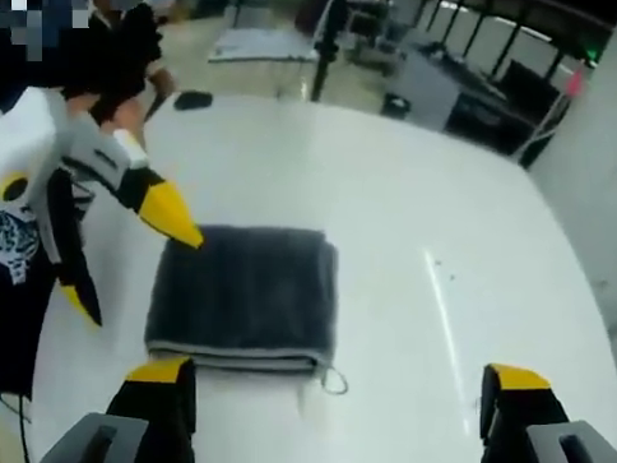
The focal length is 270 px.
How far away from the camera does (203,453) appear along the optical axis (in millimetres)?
189

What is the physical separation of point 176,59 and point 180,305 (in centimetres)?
328.5

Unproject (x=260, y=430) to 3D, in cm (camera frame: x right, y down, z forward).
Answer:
(-5.3, 20.1, 21.9)

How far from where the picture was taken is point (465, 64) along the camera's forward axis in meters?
2.10

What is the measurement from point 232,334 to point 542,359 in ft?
1.64

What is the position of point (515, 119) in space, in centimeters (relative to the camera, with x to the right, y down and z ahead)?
(178.6, -102.5, 171.3)

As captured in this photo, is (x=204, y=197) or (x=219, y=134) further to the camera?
(x=219, y=134)

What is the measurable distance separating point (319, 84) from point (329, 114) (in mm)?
232

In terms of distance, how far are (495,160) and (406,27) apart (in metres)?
3.63

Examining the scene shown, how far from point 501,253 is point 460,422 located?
13.76 inches

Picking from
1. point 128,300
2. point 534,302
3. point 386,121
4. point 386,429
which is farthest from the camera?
point 386,121

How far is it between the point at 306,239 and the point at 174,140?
0.38m

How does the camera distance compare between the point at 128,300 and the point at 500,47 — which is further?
the point at 500,47

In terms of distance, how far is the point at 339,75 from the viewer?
9.440ft

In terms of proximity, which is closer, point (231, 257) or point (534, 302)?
point (231, 257)

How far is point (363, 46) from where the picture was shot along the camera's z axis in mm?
3043

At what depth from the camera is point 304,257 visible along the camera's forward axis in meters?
0.29

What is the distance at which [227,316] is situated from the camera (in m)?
0.24

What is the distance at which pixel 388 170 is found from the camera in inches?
20.74

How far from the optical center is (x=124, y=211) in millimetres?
356

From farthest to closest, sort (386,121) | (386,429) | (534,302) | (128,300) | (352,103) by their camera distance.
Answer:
(352,103) > (386,121) > (534,302) > (128,300) > (386,429)

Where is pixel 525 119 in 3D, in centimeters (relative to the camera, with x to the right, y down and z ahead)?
(191.0, -104.8, 168.7)

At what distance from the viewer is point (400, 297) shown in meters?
0.35
